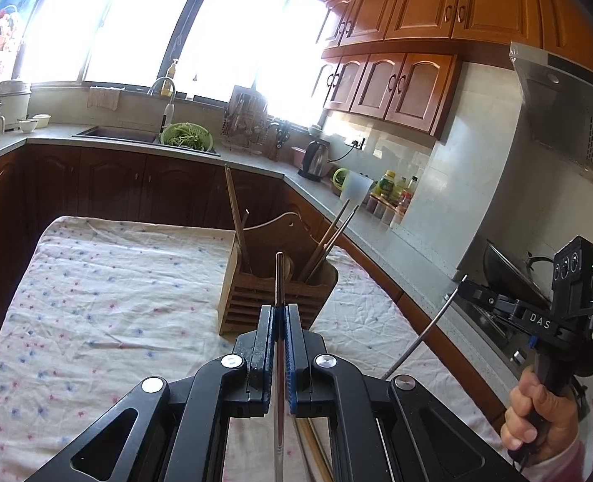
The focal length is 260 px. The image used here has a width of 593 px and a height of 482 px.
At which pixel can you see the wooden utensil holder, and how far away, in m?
(251, 295), 0.329 m

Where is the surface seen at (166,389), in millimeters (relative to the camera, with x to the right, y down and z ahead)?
(-38, 45, 61)

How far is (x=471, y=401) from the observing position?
1.194ft

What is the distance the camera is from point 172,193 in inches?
44.89

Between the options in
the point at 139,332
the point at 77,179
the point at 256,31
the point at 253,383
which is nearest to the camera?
the point at 253,383

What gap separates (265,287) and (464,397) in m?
0.48

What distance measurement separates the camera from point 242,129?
1.47 metres

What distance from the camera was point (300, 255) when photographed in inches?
15.21

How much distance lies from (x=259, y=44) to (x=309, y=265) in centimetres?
190.0

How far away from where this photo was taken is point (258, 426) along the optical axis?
9.47 inches

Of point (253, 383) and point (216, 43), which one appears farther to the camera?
point (216, 43)

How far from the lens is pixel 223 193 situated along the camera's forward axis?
125.7 centimetres

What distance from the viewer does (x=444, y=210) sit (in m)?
0.88

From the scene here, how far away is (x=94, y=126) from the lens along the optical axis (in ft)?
3.58

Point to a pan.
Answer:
(509, 273)

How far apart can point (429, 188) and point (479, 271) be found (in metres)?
0.40

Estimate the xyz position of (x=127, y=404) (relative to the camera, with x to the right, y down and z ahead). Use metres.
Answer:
(-0.047, 0.046, 0.050)

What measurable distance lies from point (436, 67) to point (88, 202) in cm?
174.5

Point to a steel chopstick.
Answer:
(279,282)

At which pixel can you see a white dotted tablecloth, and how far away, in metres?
(101, 307), 0.286 metres

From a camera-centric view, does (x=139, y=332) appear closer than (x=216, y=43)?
Yes
